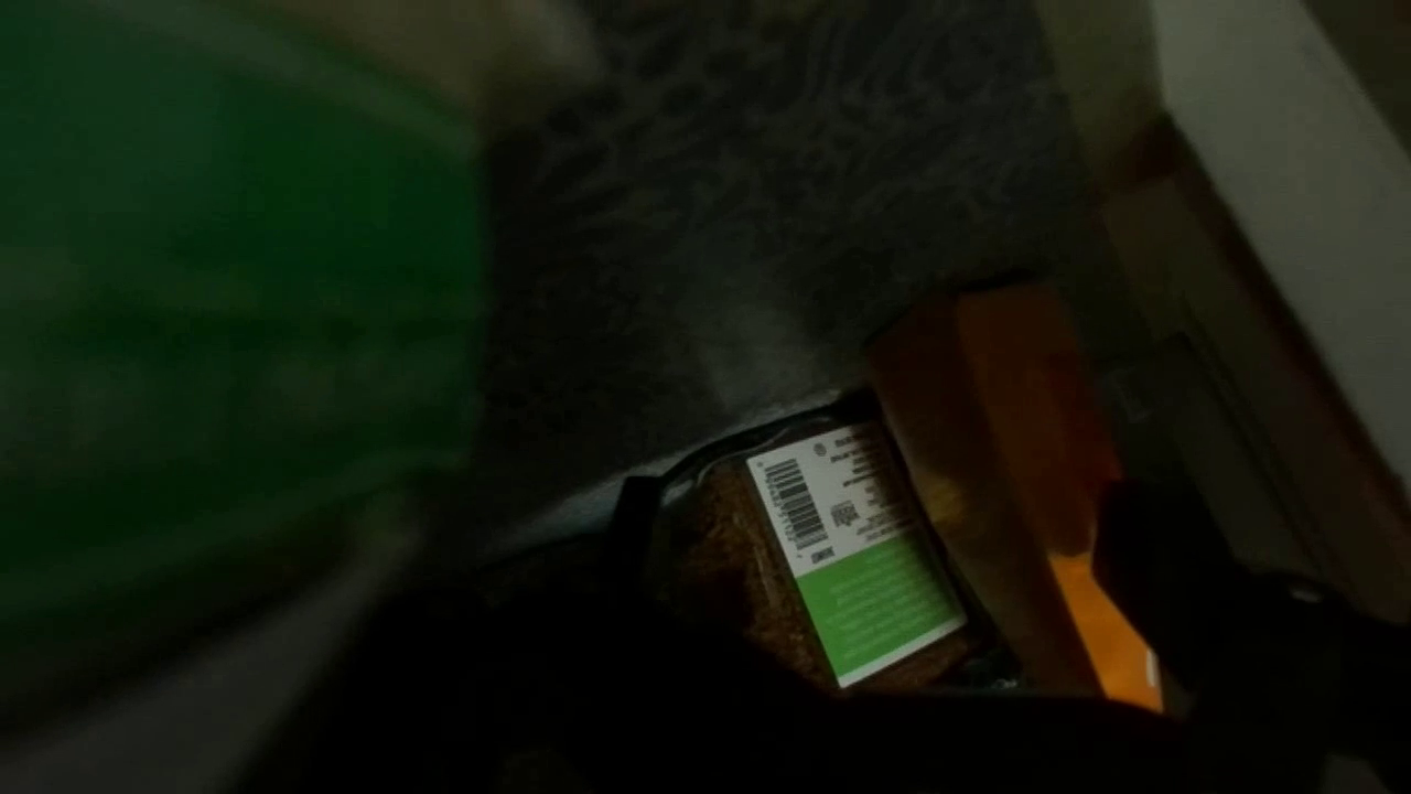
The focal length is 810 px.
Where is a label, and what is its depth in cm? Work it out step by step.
Position in the image: (844, 519)
Edge pixels: (810, 438), (904, 657)
Span in the image = sqrt((904 - 810)^2 + (657 - 438)^2) = 238 px
Actual span ≈ 6.8 cm
Depth = focal length * actual span / span in the image = 810 * 6.8 / 238 = 23.1 cm
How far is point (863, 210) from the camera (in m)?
0.116
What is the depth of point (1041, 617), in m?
0.169
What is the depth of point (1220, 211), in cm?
12.9
